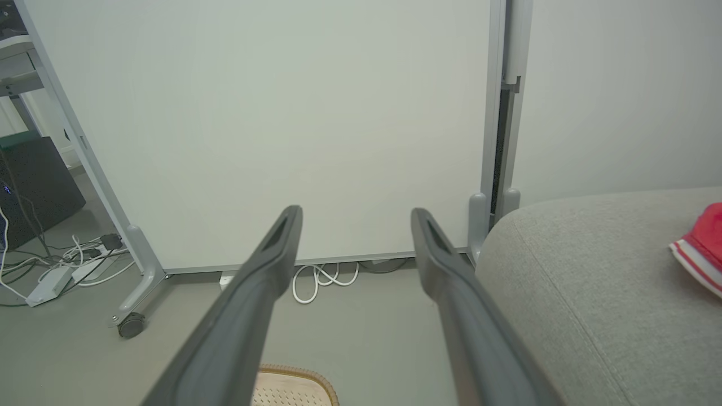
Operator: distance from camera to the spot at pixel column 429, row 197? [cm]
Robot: 68.9 centimetres.
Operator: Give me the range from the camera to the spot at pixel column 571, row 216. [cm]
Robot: 35.7 centimetres.
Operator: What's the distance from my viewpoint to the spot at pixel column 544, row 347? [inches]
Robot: 10.2 inches.
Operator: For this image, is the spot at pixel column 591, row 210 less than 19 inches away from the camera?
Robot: Yes.
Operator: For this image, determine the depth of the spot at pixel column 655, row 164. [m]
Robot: 0.623 metres.
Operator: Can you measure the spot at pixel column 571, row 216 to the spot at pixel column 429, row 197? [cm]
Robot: 35.0 centimetres.
